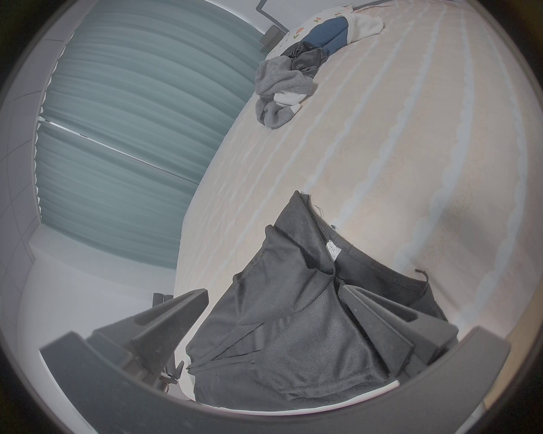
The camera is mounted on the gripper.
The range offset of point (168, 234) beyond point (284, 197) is 152 cm.
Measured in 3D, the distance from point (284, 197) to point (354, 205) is 12 cm.
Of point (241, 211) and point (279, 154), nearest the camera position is point (279, 154).
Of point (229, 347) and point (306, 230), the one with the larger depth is point (229, 347).
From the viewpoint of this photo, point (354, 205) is 15 cm away.
